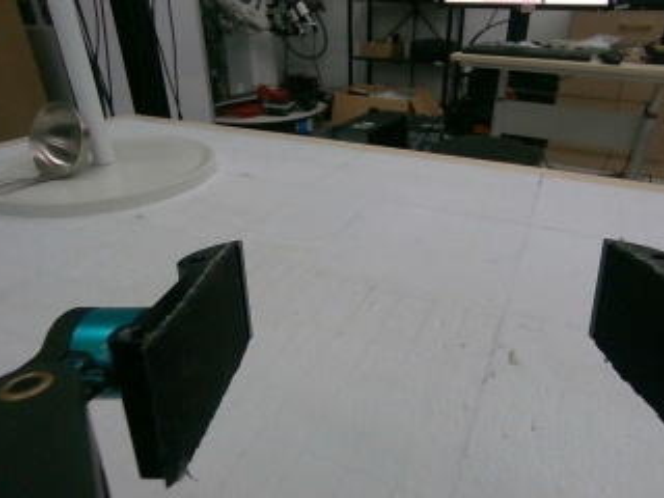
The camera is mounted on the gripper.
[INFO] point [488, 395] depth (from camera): 0.200 m
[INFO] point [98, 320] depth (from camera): 0.080 m
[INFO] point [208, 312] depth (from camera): 0.085 m
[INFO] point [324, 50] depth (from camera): 2.968 m
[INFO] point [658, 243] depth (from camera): 0.317 m
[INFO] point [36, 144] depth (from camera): 0.443 m
